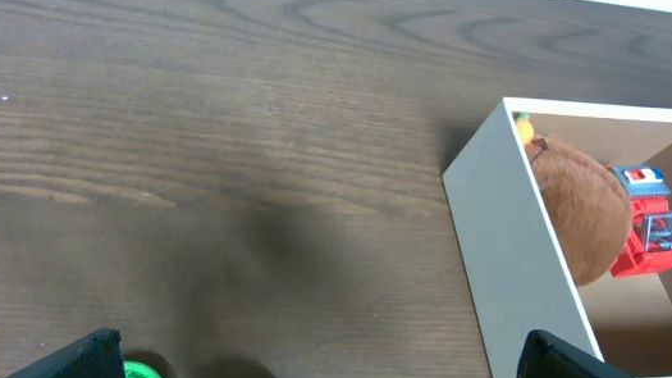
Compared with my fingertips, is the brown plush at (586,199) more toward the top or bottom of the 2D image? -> The brown plush at (586,199) is nearer the top of the 2D image than the fingertips.
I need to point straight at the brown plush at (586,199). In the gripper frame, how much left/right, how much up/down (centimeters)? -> Move the gripper 18.0 centimeters to the right and 4.4 centimeters down.
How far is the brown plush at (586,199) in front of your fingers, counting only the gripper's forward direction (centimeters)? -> It's 17.8 centimeters.
